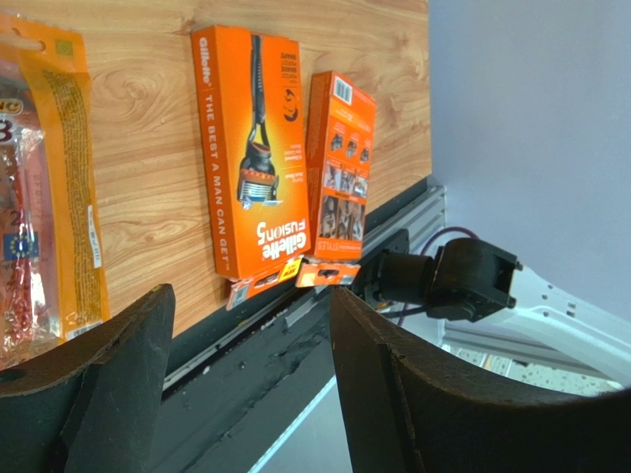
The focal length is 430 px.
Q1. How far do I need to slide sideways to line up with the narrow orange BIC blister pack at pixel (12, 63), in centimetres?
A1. left 11.4

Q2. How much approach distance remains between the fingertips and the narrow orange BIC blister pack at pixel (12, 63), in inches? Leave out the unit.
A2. 4.3

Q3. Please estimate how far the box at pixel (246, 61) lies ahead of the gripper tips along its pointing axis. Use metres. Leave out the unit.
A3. 0.209

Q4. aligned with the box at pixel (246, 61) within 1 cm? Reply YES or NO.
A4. NO.

